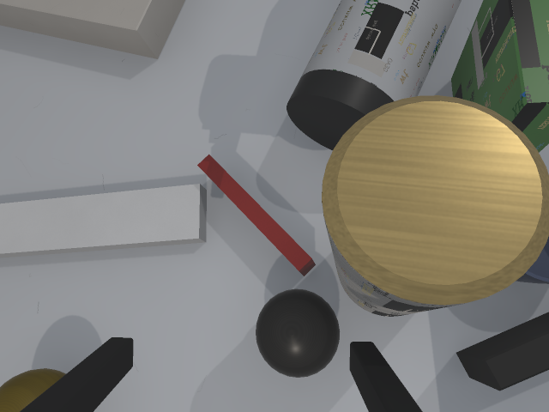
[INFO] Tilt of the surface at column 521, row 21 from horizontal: 0°
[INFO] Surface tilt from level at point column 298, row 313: 24°
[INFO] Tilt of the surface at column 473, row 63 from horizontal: 90°
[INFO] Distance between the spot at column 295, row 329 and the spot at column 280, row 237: 2.0 in
